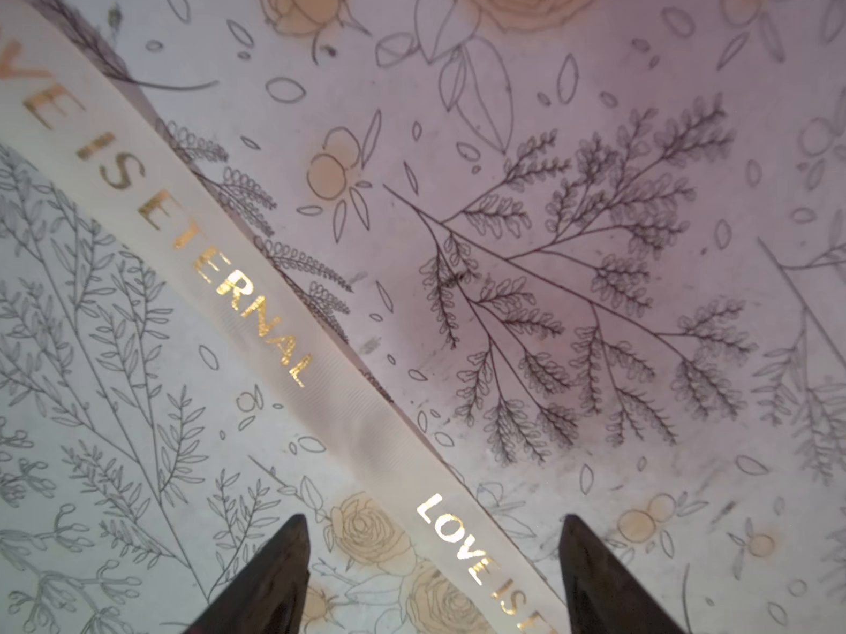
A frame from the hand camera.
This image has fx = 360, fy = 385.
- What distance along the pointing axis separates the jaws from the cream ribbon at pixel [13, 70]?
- 0.049 meters
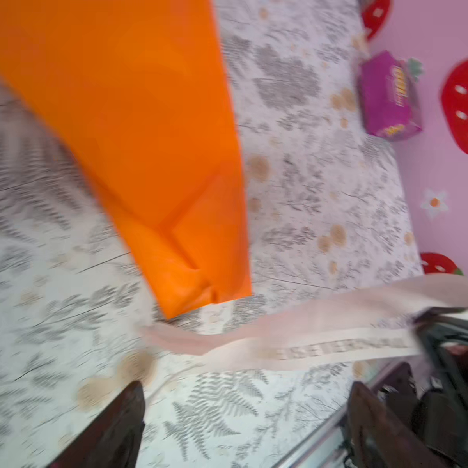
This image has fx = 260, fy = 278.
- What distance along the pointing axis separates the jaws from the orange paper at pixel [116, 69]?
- 0.226 meters
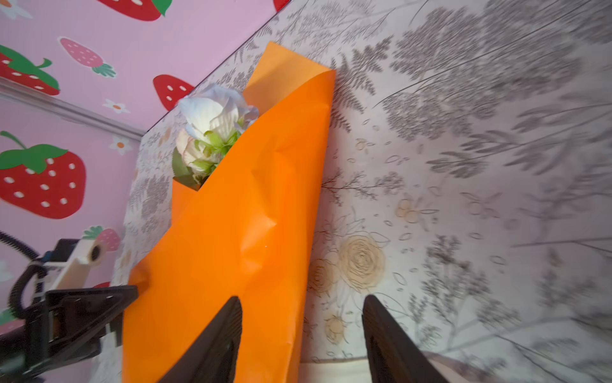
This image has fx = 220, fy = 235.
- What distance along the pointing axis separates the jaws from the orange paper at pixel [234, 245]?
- 0.097 meters
